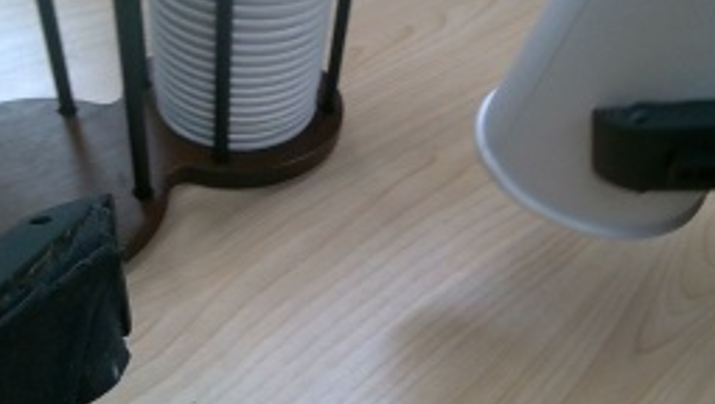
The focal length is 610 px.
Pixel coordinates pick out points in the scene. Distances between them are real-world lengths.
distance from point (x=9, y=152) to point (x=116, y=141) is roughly four centimetres
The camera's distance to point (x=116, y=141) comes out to twenty-seven centimetres.
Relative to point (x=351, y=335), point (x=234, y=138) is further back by four centimetres.
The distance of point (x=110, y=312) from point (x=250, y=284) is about sixteen centimetres.
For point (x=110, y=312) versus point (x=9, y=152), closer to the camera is point (x=110, y=312).
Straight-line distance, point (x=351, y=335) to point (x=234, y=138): ten centimetres.
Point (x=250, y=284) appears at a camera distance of twenty-four centimetres.
